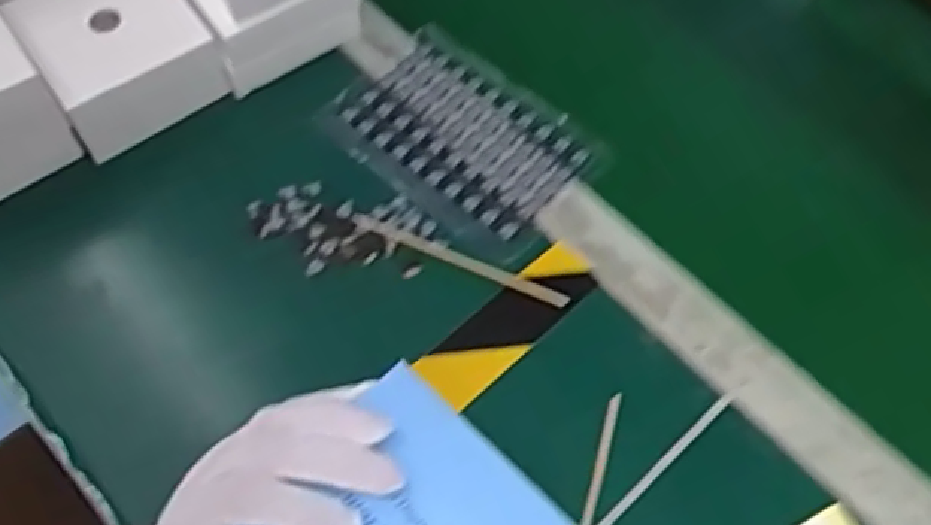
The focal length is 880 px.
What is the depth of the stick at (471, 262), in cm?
54.7
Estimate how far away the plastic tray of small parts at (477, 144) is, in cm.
58.8
